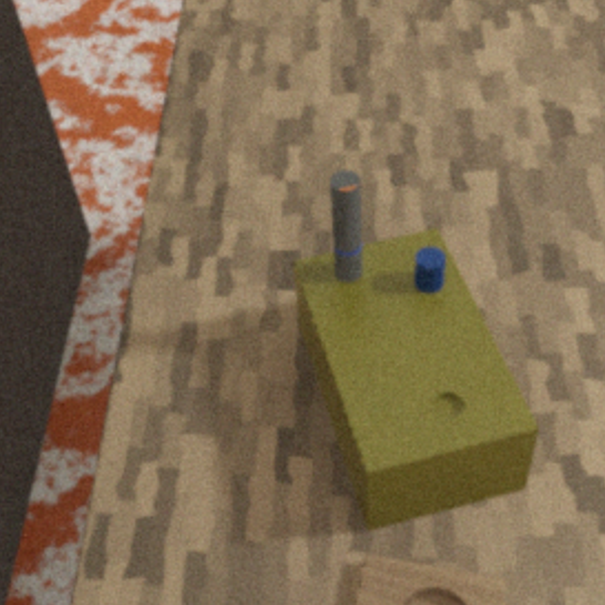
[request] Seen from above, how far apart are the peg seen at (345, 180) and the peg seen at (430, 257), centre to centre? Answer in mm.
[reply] 41 millimeters
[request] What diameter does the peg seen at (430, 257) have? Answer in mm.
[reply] 15 millimeters
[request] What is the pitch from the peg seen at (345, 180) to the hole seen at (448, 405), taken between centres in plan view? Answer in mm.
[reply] 93 millimeters
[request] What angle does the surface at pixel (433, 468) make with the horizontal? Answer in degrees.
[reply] 90 deg
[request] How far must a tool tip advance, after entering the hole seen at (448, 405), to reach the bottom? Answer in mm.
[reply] 4 millimeters
